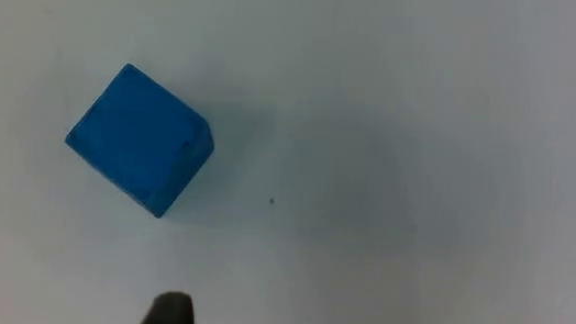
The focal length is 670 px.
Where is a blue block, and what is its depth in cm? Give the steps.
Location: (137, 134)
Edge pixels: (111, 180), (176, 98)
Size in the image = sqrt((176 - 111)**2 + (180 - 98)**2) = 105 px
Real size ~ 4.9 cm
Distance = focal length * real size / size in the image = 670 * 4.9 / 105 = 31.3 cm
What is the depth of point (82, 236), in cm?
36.0
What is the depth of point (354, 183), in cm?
35.7
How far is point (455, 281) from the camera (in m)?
0.34
